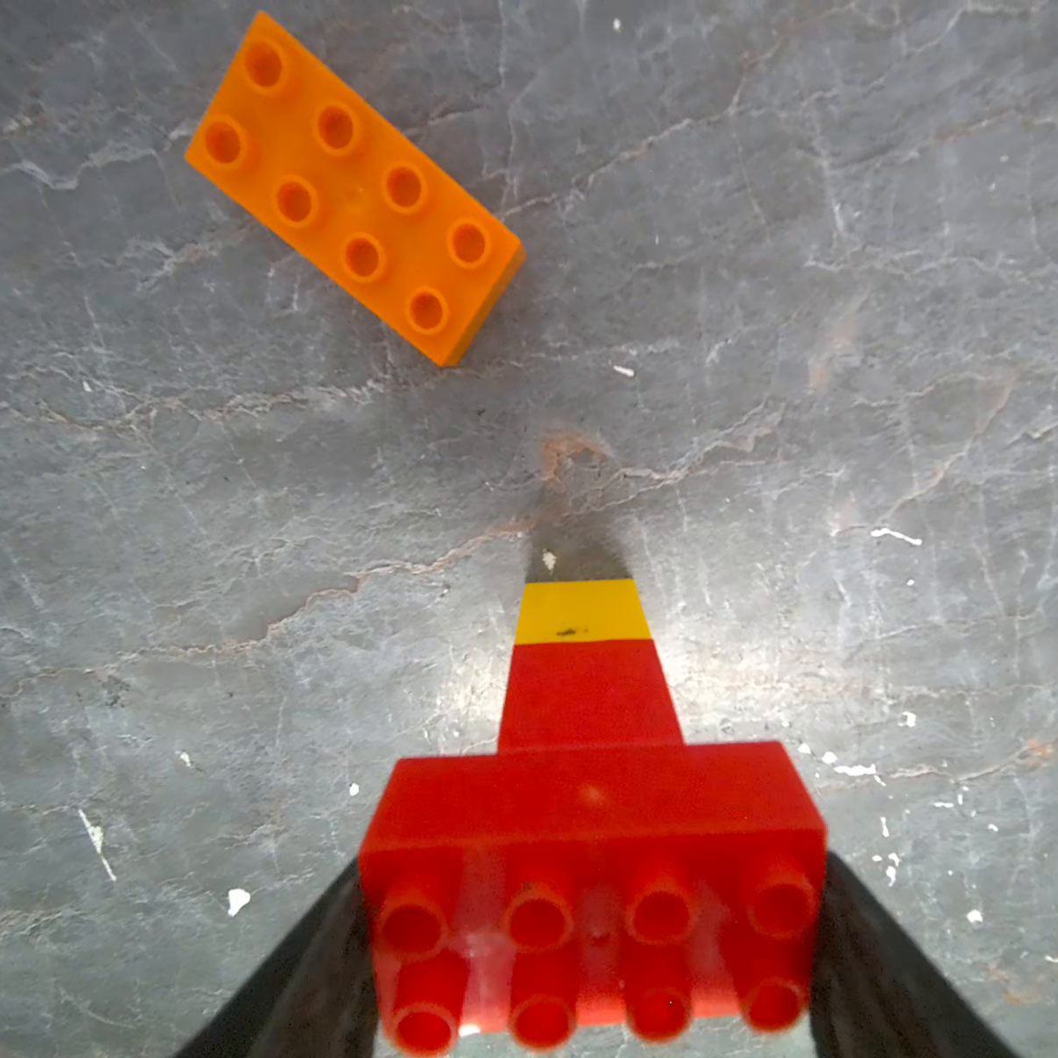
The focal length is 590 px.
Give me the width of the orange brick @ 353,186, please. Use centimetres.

3.2 cm

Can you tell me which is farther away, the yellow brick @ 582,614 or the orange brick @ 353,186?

the yellow brick

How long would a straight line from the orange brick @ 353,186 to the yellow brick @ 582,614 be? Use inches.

4.0 in

